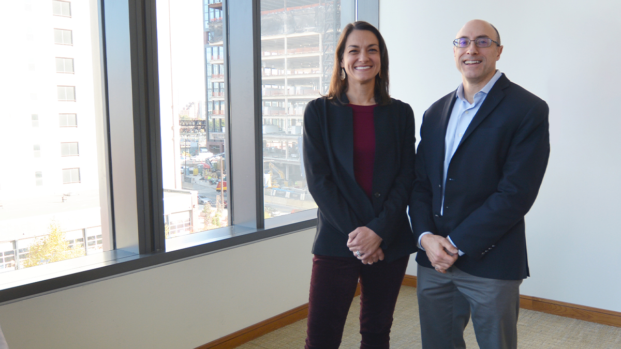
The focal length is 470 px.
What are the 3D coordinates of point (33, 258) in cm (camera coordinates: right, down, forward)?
(-128, 39, 215)

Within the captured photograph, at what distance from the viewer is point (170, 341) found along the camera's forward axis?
8.11ft

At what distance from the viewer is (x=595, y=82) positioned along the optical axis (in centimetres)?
308

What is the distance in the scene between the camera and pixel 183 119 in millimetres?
2754

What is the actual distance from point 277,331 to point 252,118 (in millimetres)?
1395

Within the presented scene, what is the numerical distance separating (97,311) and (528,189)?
6.21 ft

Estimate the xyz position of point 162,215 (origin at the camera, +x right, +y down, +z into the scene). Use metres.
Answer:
(-0.78, 0.22, 2.45)

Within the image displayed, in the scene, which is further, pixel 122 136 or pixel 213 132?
pixel 213 132

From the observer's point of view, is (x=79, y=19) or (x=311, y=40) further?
(x=311, y=40)

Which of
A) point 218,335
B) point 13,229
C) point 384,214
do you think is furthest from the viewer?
point 218,335

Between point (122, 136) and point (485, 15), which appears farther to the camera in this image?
point (485, 15)

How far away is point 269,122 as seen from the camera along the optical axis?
10.8 feet

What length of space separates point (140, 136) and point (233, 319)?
122 cm

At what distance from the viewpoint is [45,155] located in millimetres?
2193

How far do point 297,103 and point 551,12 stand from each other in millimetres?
1873

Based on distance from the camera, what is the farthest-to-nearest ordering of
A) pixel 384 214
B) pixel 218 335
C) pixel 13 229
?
1. pixel 218 335
2. pixel 13 229
3. pixel 384 214

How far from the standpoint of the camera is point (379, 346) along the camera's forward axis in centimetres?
188

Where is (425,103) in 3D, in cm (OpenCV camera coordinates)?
(94, -58, 382)

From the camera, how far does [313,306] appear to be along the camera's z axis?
6.05 ft

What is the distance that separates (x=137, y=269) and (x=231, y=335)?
2.55 ft

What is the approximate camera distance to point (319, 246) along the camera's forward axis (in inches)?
71.8

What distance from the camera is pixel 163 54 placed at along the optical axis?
2625 millimetres

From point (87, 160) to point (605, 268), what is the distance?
3264mm
